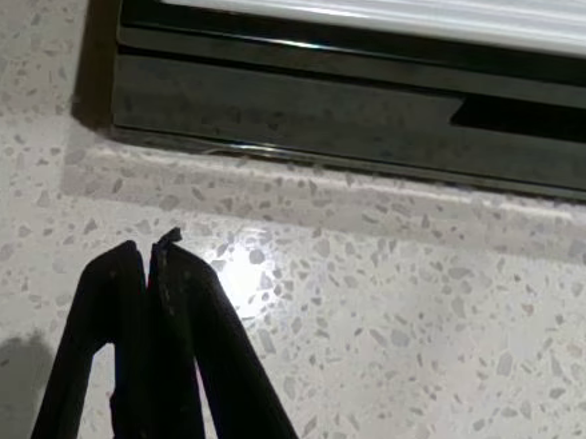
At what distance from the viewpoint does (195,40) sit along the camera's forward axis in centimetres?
21.3

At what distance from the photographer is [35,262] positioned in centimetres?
25.0

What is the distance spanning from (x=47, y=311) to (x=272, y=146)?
0.082m

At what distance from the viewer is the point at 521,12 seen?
23.3 cm

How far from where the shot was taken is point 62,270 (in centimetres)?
25.1

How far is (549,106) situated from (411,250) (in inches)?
2.44

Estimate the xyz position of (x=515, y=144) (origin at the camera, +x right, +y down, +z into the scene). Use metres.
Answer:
(0.057, -0.019, 0.257)

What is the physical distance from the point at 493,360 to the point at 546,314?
23 millimetres

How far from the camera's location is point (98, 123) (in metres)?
0.270

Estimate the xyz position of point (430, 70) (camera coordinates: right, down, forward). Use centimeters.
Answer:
(3.0, -3.5, 22.3)

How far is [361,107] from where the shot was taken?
240 mm

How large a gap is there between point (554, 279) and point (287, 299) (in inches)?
3.21

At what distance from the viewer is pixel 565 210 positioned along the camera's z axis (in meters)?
0.296

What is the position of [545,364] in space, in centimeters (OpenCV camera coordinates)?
(7.1, 4.4, 27.7)

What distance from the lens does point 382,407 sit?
26.0 centimetres

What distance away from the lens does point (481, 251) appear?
285 millimetres

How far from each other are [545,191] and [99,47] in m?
0.143
